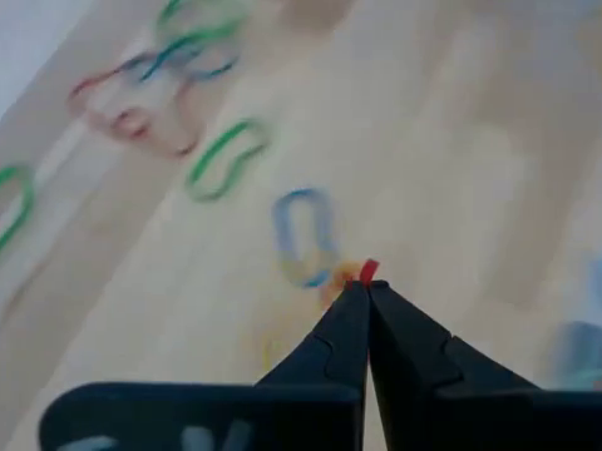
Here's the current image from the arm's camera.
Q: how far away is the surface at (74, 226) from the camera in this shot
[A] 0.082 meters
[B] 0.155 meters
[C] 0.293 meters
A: [C] 0.293 meters
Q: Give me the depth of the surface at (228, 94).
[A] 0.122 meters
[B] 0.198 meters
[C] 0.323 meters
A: [C] 0.323 meters
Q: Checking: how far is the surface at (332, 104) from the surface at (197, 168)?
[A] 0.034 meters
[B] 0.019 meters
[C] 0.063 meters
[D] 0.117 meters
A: [D] 0.117 meters
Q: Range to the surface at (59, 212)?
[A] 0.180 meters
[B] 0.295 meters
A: [B] 0.295 meters
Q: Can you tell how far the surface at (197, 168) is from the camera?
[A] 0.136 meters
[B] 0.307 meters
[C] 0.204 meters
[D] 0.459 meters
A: [B] 0.307 meters
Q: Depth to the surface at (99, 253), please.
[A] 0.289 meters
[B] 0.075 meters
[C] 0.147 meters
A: [A] 0.289 meters
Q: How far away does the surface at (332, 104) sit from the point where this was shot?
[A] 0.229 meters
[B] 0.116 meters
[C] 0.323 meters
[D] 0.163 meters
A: [C] 0.323 meters
